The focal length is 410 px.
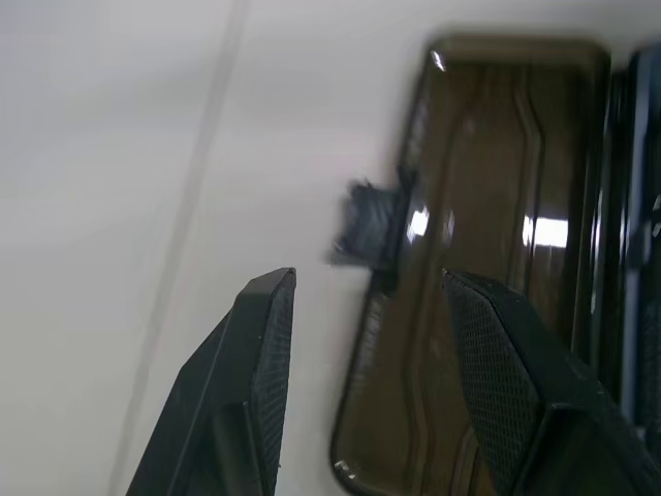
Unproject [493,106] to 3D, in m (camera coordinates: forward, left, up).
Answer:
(0.176, -0.071, 0.062)

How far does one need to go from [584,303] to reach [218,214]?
0.504 ft

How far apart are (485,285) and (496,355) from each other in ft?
0.06

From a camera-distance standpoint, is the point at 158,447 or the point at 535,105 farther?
the point at 535,105

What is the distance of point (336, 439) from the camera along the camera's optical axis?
0.15 m

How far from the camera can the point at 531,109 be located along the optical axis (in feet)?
0.57

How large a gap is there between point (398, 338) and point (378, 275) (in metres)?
0.03

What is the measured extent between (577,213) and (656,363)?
0.191ft

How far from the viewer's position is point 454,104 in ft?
0.58

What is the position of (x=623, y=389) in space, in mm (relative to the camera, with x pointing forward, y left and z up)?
(127, -92, -44)

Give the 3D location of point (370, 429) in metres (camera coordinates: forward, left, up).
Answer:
(0.148, -0.014, -0.066)

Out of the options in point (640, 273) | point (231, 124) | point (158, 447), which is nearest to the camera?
point (158, 447)

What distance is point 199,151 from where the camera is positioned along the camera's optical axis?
20.2 centimetres

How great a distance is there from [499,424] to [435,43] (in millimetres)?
171

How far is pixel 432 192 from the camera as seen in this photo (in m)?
0.17

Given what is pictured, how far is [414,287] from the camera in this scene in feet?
0.53

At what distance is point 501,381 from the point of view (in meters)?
0.07

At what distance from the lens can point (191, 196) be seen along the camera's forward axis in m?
0.20

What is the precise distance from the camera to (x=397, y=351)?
6.05 inches

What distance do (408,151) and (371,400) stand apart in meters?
0.10

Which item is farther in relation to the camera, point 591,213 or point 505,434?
point 591,213

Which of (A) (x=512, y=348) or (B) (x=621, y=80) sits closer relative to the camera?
(A) (x=512, y=348)

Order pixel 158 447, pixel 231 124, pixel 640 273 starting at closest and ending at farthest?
pixel 158 447 → pixel 640 273 → pixel 231 124
